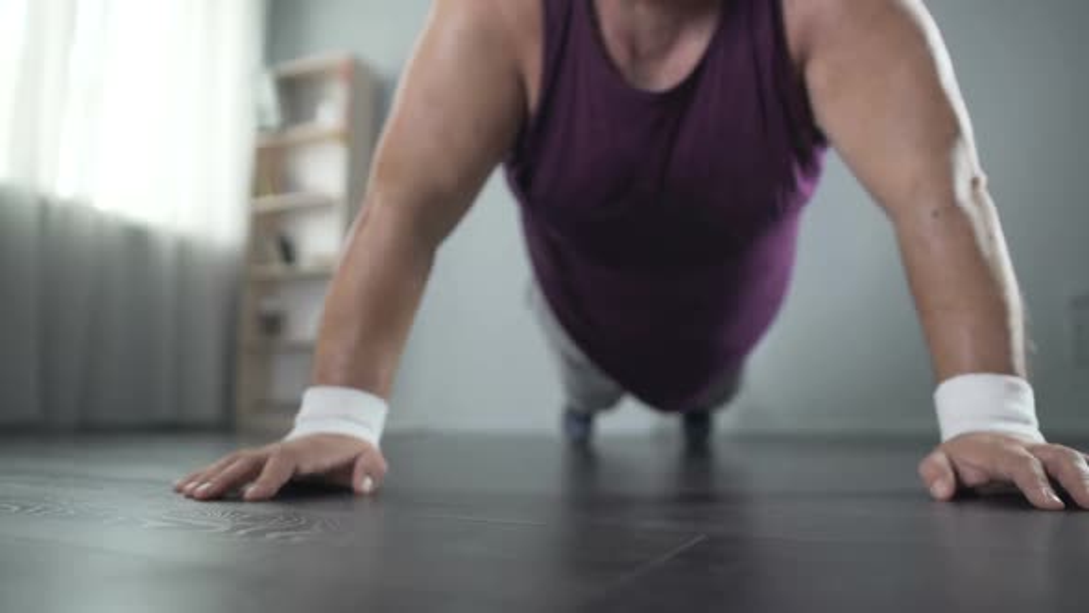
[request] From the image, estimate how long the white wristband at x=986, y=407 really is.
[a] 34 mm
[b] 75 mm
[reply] [b]
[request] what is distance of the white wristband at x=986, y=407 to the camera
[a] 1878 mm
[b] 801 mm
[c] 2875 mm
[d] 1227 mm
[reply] [b]
